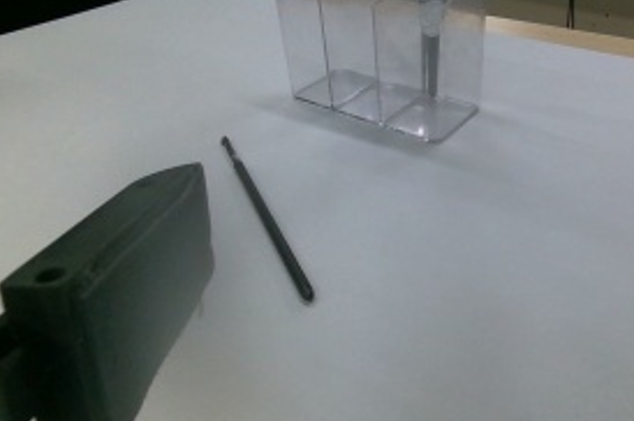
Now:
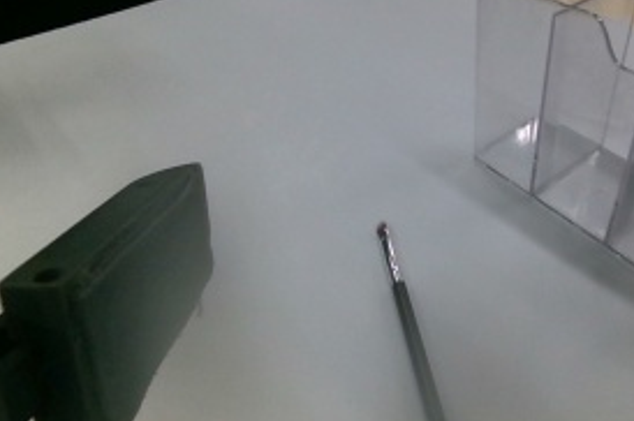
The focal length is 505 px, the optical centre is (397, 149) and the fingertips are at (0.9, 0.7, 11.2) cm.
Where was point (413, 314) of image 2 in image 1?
[251, 178]
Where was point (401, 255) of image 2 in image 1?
[240, 151]
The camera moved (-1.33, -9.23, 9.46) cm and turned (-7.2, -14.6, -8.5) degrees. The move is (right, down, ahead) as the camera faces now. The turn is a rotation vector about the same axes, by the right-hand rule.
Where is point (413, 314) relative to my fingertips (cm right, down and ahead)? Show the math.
In image 1: (251, 178)
Lens distortion: small
With the camera's turn undone = (251, 178) rotated by (7.2, 14.6, 8.5) degrees = (385, 103)
Shift in y = 103 - 314 = -211 px
Pixels from centre = 103 - 149 = -46 px
Depth = (focal length * move down - pixels from centre * move ahead) / shift = (505 * (-9.23) - (-46) * 9.46) / (-211) = (-4661.15 - (-435.16)) / (-211) = -4225.99 / (-211) = 20.0 cm
Right of the camera = (x - centre x) * depth / focal length = (413 - 397) * 20.0 / 505 = 0.6 cm
Down from the camera = (y - centre y) * depth / focal length = (314 - 149) * 20.0 / 505 = 6.5 cm
Offset = (right, down, depth) - fingertips = (0.6, 6.5, 20.0) - (0.9, 0.7, 11.2) = (-0.3, 5.8, 8.8) cm
Between the fingers? no
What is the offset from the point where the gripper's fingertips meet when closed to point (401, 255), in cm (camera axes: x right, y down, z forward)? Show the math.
In image 1: (240, 151)
Lens distortion: small
With the camera's turn undone = (240, 151) rotated by (7.2, 14.6, 8.5) degrees = (378, 75)
Shift in y = 75 - 255 = -180 px
Pixels from centre = 75 - 149 = -74 px
Depth = (focal length * move down - pixels from centre * move ahead) / shift = (505 * (-9.23) - (-74) * 9.46) / (-180) = (-4661.15 - (-700.04)) / (-180) = -3961.11 / (-180) = 22.0 cm
Right of the camera = (x - centre x) * depth / focal length = (401 - 397) * 22.0 / 505 = 0.2 cm
Down from the camera = (y - centre y) * depth / focal length = (255 - 149) * 22.0 / 505 = 4.6 cm
Offset = (right, down, depth) - fingertips = (0.2, 4.6, 22.0) - (0.9, 0.7, 11.2) = (-0.7, 3.9, 10.8) cm
Between the fingers? no
